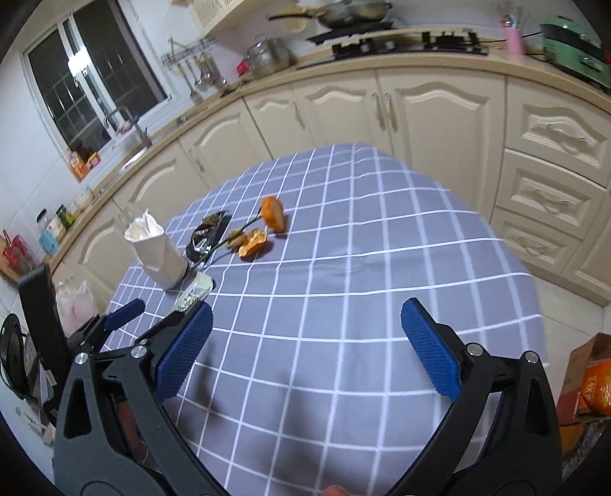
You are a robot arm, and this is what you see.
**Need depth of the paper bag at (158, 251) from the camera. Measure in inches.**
9.0 inches

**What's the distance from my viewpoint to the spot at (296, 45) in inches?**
46.9 inches

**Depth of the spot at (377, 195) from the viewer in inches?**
9.5 inches

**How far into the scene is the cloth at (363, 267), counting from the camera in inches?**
7.5 inches

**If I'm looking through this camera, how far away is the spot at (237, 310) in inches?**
8.1 inches

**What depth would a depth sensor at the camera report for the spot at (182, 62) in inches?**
46.5 inches

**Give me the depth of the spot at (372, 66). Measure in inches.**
22.6 inches

